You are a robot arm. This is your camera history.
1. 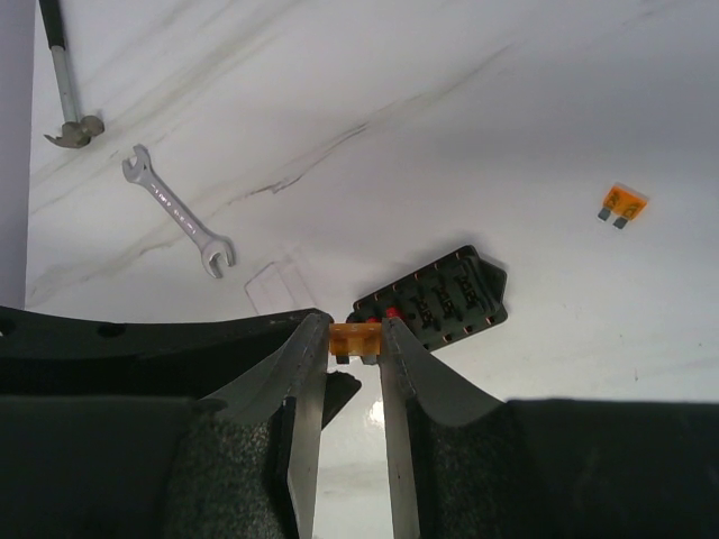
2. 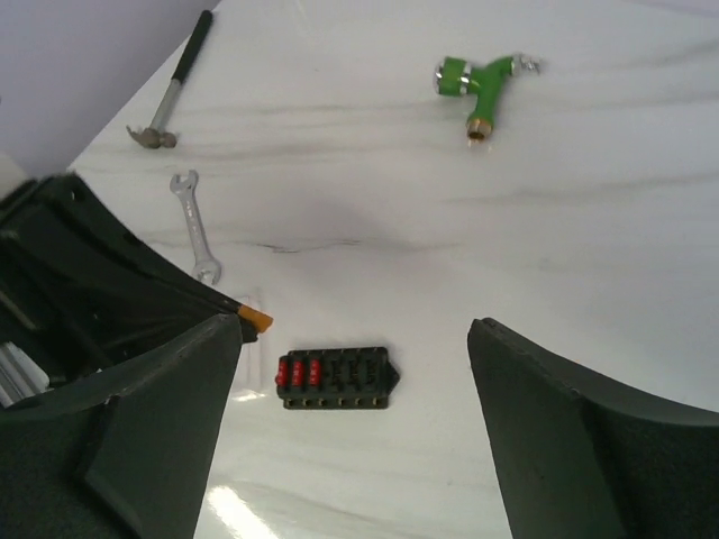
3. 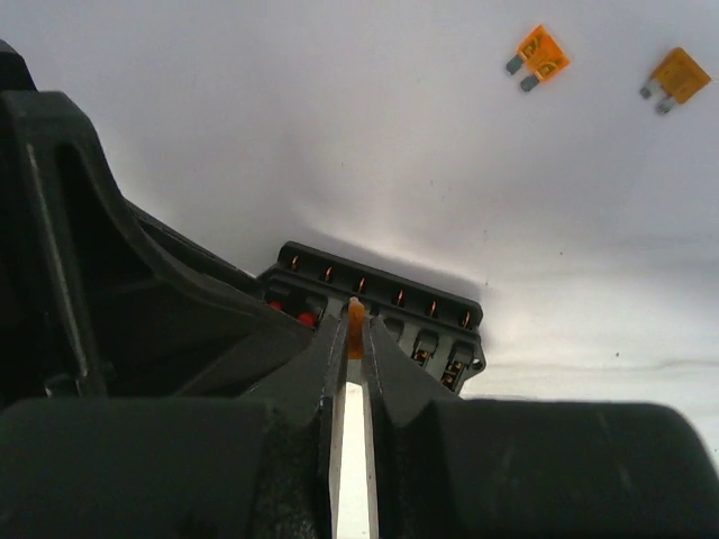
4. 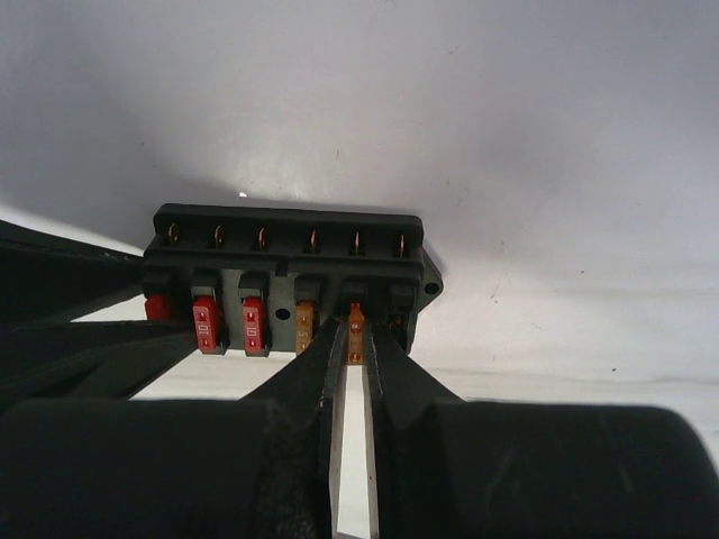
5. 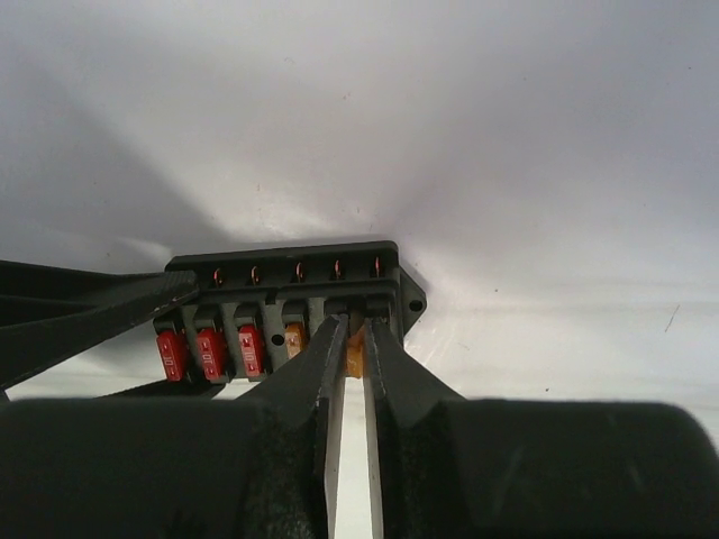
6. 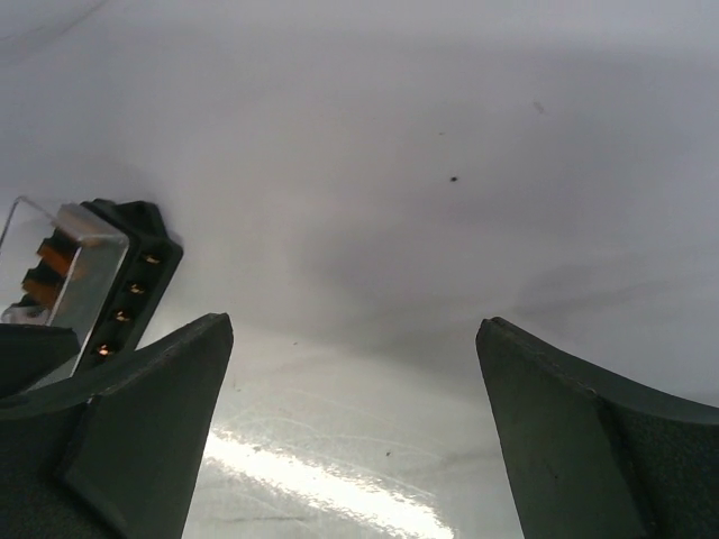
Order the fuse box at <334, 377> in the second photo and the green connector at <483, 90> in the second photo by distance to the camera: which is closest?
the fuse box
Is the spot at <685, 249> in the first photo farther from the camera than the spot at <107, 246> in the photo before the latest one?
yes
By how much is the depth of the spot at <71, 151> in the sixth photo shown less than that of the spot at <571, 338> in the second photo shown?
0.135 m
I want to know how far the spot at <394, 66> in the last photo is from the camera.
0.181 m
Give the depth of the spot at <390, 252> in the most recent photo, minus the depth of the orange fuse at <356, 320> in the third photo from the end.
0.039 m
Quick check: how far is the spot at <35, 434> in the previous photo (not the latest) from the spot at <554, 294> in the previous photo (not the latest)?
0.186 m
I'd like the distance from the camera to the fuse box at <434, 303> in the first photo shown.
0.266 m
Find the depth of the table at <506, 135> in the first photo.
0.267 m
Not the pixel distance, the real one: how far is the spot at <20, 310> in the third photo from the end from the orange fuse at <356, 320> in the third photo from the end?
0.098 m
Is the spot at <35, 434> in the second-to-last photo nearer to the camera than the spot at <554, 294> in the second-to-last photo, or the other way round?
the spot at <35, 434> in the second-to-last photo
